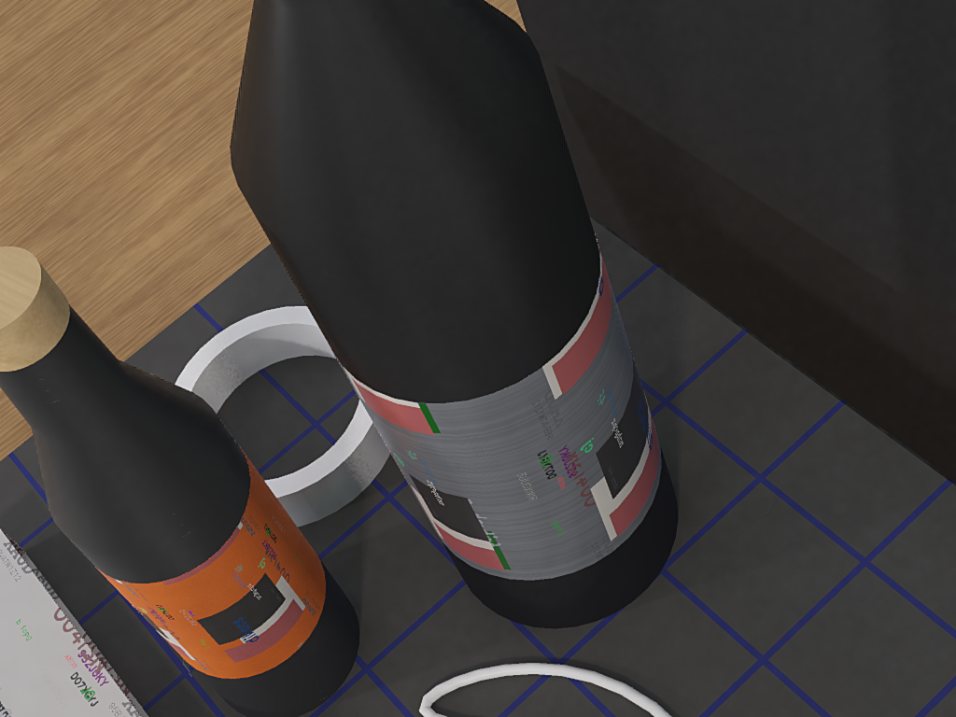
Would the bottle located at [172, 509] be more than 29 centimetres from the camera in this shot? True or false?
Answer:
true
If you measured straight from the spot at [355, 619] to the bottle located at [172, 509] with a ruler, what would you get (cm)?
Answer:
A straight line from the spot at [355, 619] to the bottle located at [172, 509] would be 14.2 centimetres long.
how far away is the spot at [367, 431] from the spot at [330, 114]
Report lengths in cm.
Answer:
The estimated distance from the spot at [367, 431] to the spot at [330, 114] is 25.7 centimetres.
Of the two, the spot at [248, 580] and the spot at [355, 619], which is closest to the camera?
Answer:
When the spot at [248, 580] and the spot at [355, 619] are compared by distance to the camera, the closer is the spot at [248, 580].
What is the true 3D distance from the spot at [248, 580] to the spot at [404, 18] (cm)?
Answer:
The distance from the spot at [248, 580] to the spot at [404, 18] is 21.6 centimetres.
